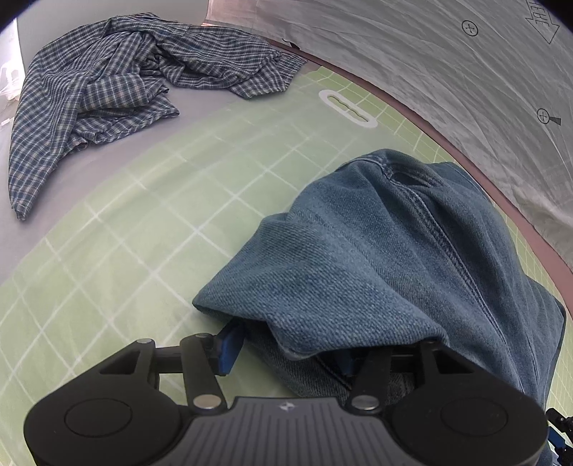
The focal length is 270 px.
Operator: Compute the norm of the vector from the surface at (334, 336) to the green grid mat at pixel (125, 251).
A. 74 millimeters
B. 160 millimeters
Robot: B
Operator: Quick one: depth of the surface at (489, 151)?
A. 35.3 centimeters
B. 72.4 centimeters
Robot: A
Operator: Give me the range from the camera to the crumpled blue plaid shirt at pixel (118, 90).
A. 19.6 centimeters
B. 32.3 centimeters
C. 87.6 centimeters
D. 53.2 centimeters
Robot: A
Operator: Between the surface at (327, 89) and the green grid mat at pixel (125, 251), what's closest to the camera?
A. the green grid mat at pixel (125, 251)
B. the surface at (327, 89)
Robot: A
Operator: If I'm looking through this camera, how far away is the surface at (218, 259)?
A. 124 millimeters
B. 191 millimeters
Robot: B
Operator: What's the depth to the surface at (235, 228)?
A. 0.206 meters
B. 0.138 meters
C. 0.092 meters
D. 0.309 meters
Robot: A
